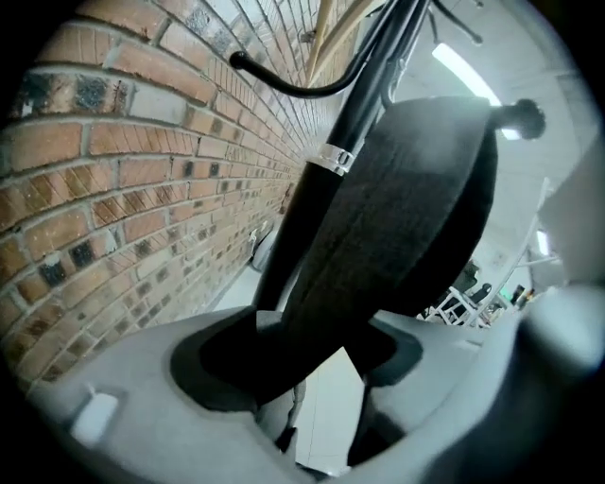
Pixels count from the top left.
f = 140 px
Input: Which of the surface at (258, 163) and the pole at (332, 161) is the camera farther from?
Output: surface at (258, 163)
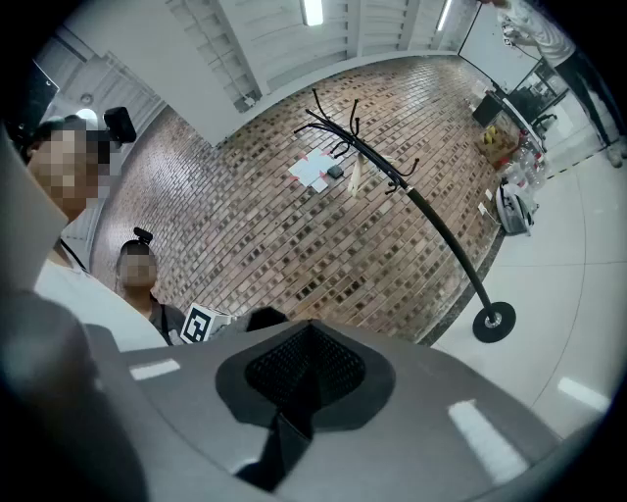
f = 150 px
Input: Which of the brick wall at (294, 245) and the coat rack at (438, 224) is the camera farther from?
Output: brick wall
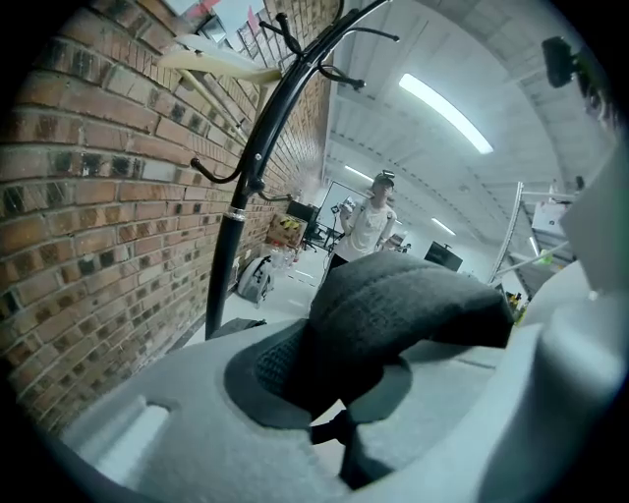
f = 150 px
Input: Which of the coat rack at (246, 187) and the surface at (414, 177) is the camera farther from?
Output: surface at (414, 177)
